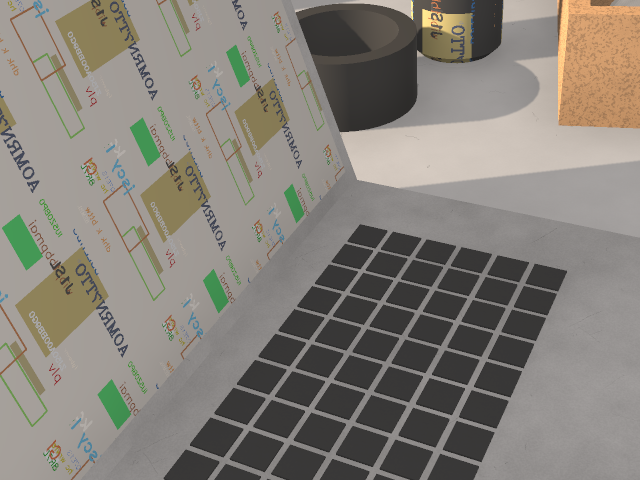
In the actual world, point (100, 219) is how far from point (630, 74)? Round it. Point (630, 74) lies at a distance from point (100, 219) of about 35 cm.
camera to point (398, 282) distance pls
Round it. The camera is separated from point (398, 282) by 46 cm.
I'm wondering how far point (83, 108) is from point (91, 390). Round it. From point (91, 390) to point (83, 108) it is 11 cm.
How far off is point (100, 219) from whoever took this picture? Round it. Point (100, 219) sits 38 cm from the camera.
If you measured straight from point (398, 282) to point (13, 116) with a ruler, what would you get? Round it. The Euclidean distance from point (398, 282) to point (13, 116) measures 20 cm.
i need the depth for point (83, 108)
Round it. From where the picture was taken, point (83, 108) is about 37 cm away.
